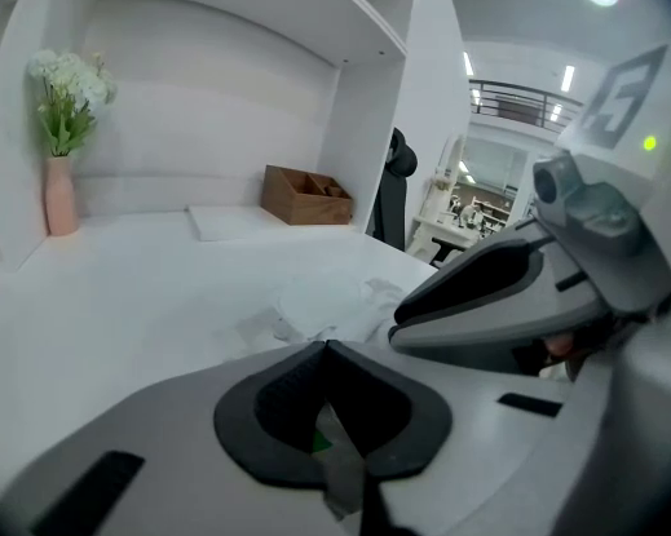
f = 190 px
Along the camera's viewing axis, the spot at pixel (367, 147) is 465 mm out.
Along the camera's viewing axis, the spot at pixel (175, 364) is 109 mm out.
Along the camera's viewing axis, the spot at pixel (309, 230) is 422 mm out.
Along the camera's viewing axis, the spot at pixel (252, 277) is 232 mm out.
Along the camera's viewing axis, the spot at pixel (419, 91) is 770 mm out.
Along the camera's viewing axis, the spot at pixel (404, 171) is 819 mm out.
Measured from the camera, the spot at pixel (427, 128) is 993 mm away.
